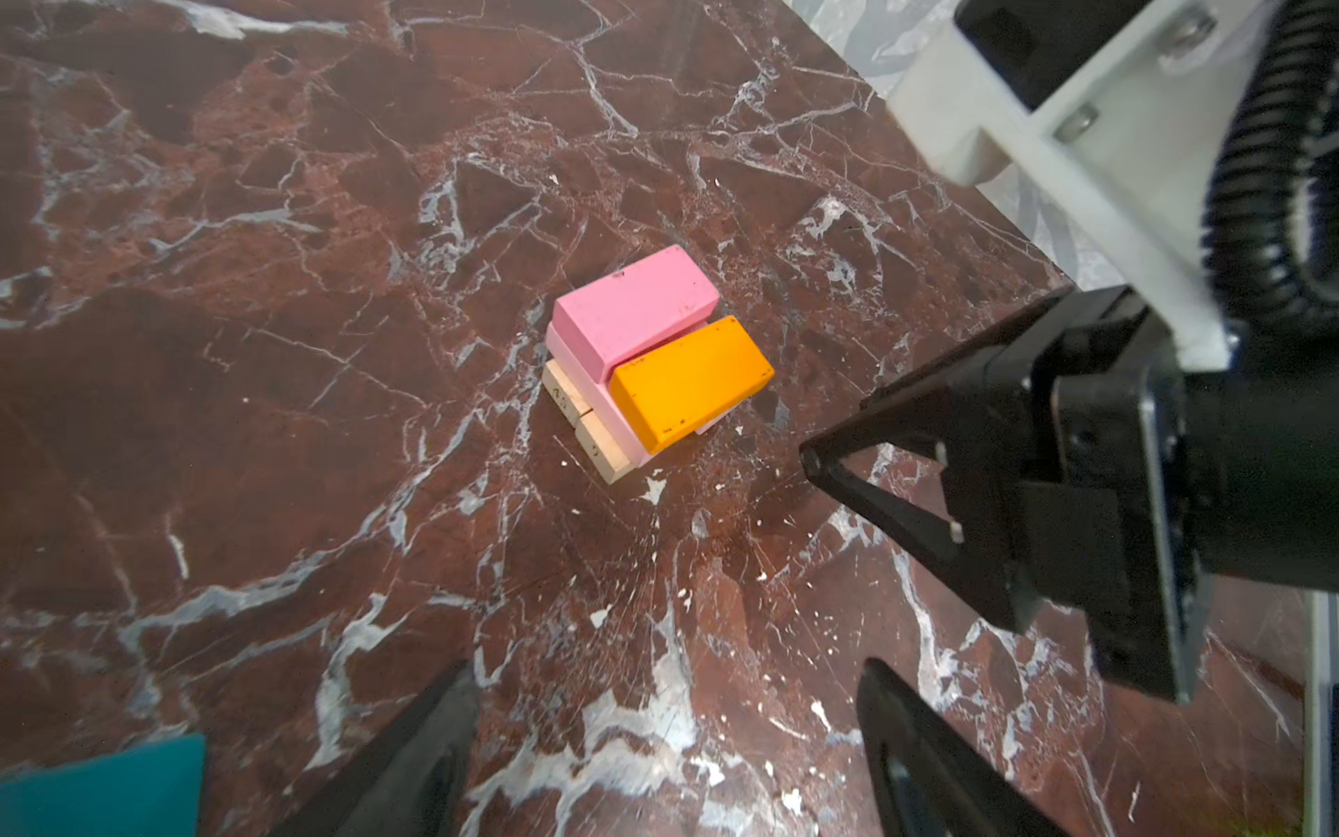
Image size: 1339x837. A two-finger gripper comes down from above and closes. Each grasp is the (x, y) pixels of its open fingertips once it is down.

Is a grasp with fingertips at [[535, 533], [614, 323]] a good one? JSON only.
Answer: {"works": false, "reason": "finger_hits_object"}

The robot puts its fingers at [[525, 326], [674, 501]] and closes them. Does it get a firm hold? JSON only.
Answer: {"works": true}

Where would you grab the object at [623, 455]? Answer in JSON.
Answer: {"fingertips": [[545, 321], [672, 495]]}

